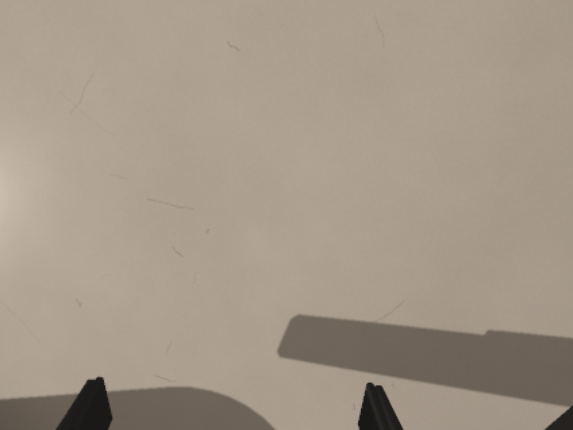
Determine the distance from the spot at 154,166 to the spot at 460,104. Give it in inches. That's roughly 3.7 in.
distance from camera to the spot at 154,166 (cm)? 11.7 cm or so.
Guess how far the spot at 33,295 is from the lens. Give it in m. That's 0.125 m.
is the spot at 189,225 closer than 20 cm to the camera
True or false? True.
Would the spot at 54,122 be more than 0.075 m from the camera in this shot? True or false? True.
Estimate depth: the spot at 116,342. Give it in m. 0.127 m from the camera.
